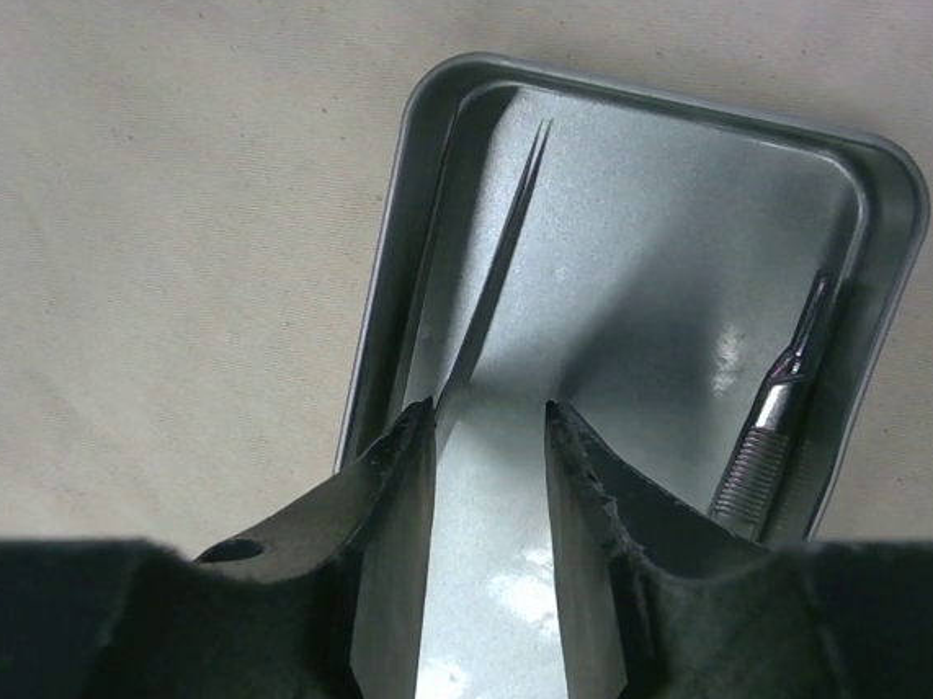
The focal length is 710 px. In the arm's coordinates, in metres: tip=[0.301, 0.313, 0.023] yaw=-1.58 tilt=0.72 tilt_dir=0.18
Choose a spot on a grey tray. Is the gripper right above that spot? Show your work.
Grey tray: at (705, 198)
Spot straight below the gripper: (496, 403)
Offset right in the picture: about 0.044 m
Offset up in the picture: about 0.045 m
Picture right, in the arm's axes = (cos(yaw), sin(yaw)) = (cos(-1.58), sin(-1.58)) = (-0.009, -1.000)
Picture up, in the arm's axes = (-sin(yaw), cos(yaw)) = (1.000, -0.009)
Move = offset right * picture right + offset up * picture up = 0.044 * (-0.009, -1.000) + 0.045 * (1.000, -0.009) = (0.045, -0.044) m
New position = tip + move = (0.301, 0.313) + (0.045, -0.044) = (0.346, 0.269) m
Distance to move = sqrt(0.045^2 + (-0.044)^2) = 0.063 m
Lined up (within 0.02 m)? 0.063 >= 0.02, so no
